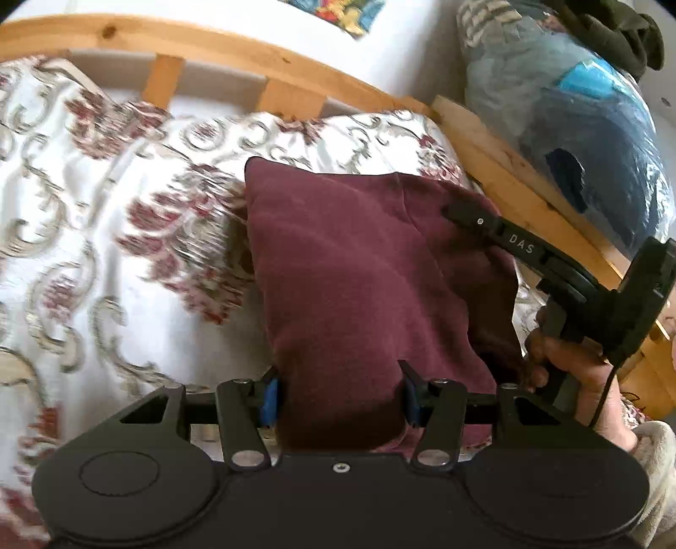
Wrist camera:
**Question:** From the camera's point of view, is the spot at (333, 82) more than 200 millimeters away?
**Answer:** yes

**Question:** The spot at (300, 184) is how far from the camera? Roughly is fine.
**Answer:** 209 millimeters

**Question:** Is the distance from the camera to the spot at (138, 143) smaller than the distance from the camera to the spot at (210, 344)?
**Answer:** no

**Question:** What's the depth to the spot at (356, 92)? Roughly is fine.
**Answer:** 508 millimeters

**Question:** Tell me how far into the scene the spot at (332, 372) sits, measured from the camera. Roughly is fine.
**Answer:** 132 millimeters

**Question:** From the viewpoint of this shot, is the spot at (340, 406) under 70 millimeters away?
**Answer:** no

